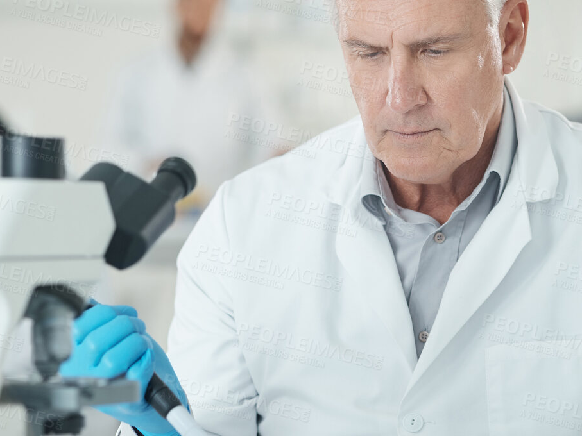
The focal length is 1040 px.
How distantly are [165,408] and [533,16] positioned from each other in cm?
625

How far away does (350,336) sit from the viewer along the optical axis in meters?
1.43

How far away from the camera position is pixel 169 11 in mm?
7084

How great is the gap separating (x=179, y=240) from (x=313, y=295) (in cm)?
247

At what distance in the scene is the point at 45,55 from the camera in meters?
6.97

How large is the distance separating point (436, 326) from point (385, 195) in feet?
0.81

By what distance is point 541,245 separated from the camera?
1421 mm

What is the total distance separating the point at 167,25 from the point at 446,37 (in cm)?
597

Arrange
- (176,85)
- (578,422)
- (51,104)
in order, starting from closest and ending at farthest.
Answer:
(578,422) < (176,85) < (51,104)

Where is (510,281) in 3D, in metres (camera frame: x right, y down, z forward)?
(0.29, 0.09, 1.40)

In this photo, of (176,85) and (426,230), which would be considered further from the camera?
(176,85)

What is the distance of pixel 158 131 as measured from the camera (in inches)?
217

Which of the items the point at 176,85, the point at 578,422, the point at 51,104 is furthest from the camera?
the point at 51,104

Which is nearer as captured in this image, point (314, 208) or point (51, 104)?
point (314, 208)

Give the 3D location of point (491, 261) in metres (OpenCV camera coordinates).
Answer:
(0.27, 0.06, 1.39)

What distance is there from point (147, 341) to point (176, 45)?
458cm

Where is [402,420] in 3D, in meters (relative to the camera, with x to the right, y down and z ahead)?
(0.14, 0.26, 1.34)

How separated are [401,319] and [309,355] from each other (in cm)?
14

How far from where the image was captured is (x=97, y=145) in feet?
22.4

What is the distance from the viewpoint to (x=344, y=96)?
739cm

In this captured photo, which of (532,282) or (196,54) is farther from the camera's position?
(196,54)

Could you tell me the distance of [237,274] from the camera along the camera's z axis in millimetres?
1499

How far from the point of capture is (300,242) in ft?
4.91
